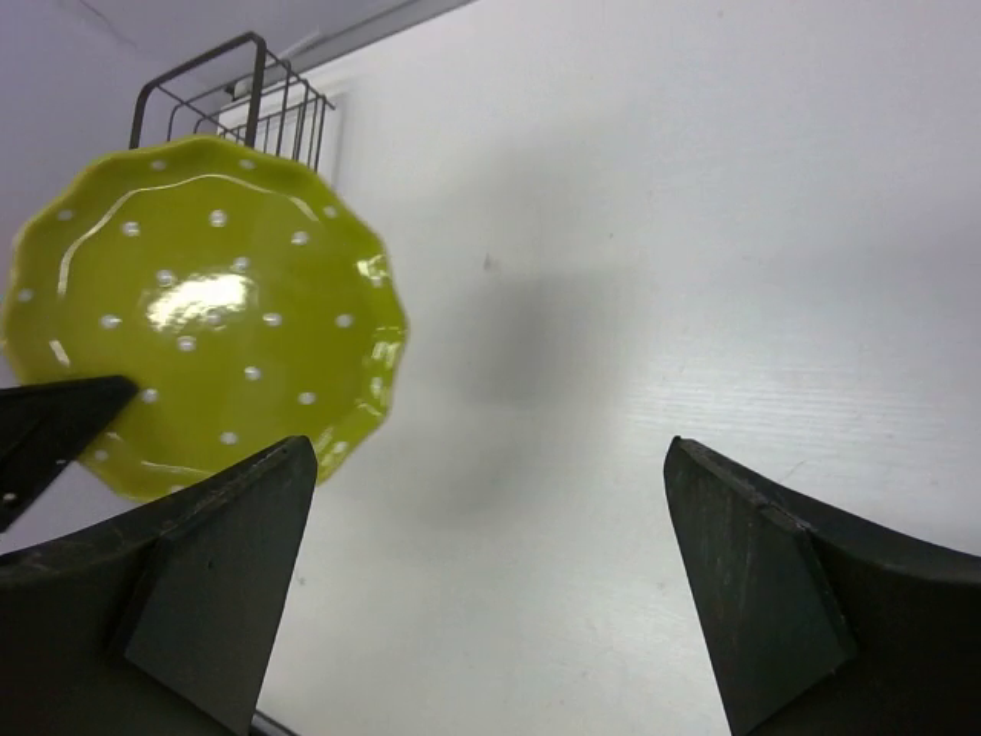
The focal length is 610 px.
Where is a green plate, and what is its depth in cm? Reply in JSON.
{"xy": [200, 269], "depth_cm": 31.2}
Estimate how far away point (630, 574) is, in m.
0.395
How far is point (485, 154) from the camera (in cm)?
51.9
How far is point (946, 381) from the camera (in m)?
0.310
